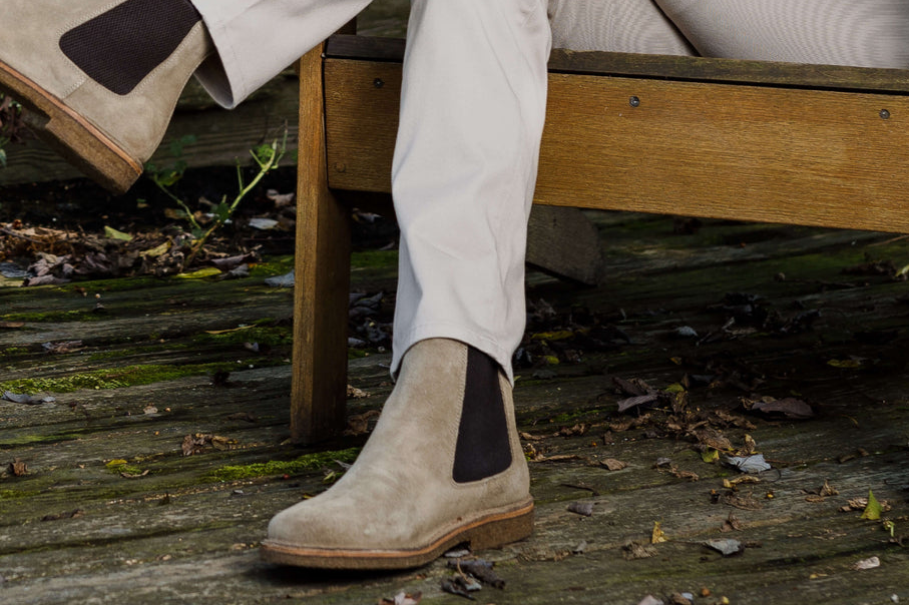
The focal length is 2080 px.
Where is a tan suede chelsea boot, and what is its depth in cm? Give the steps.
Location: (421, 474)
Edges: (288, 564), (511, 392)
Span in the image = sqrt((511 - 288)**2 + (564 - 392)**2) = 282 px
Physical span ~ 24.3 cm
Distance from the camera = focal length * physical span / span in the image = 2080 * 24.3 / 282 = 179.2 cm
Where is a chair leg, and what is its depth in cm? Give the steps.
Location: (319, 276)
Edges: (313, 49), (323, 440)
Span in the image = sqrt((323 - 313)**2 + (440 - 49)**2) = 391 px
Physical span ~ 39.1 cm
Distance from the camera = focal length * physical span / span in the image = 2080 * 39.1 / 391 = 208.0 cm
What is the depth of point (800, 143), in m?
1.95
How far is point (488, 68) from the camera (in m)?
1.90
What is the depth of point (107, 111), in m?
1.80
